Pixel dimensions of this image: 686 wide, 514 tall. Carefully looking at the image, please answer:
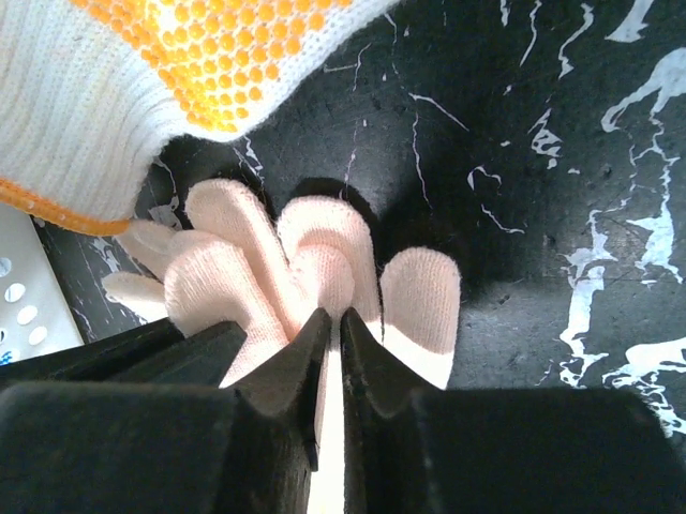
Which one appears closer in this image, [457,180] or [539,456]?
[539,456]

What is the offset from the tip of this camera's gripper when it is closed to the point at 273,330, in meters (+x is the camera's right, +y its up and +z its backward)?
(-0.023, -0.005, -0.002)

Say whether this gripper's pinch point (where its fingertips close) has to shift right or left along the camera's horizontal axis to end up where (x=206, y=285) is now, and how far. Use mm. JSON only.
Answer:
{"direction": "left", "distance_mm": 43}

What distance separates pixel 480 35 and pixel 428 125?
0.02m

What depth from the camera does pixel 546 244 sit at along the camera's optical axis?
11.5 cm

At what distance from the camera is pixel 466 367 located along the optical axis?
150 millimetres

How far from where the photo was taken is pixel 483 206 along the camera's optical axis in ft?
0.38

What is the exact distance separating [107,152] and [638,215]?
5.89 inches

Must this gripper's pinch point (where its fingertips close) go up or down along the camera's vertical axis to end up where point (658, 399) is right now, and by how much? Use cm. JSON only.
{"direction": "down", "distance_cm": 2.4}

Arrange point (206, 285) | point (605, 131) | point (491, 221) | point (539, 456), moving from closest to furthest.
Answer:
1. point (539, 456)
2. point (605, 131)
3. point (491, 221)
4. point (206, 285)

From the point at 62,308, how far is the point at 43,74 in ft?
0.48

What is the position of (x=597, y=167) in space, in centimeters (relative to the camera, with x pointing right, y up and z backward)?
(6.1, 2.2, -9.9)

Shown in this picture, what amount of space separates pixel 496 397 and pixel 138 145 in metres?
0.14

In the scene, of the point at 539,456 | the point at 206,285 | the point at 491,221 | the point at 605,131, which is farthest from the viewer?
the point at 206,285

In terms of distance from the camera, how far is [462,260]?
4.99 inches

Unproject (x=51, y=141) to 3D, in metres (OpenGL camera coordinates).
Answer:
(-0.085, 0.035, -0.120)

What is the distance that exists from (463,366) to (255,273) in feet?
0.27

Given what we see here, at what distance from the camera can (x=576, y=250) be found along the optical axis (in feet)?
0.37

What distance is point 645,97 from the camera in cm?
8.9

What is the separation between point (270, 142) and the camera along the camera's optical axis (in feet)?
0.42

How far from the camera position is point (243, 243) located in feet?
0.47

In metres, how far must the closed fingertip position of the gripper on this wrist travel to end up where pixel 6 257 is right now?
0.15

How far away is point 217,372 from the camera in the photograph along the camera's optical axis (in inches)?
5.58

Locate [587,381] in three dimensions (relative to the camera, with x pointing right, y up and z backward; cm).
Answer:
(7.9, -3.9, -13.5)

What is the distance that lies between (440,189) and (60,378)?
118mm

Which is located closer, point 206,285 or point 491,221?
point 491,221

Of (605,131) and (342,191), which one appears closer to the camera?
(605,131)
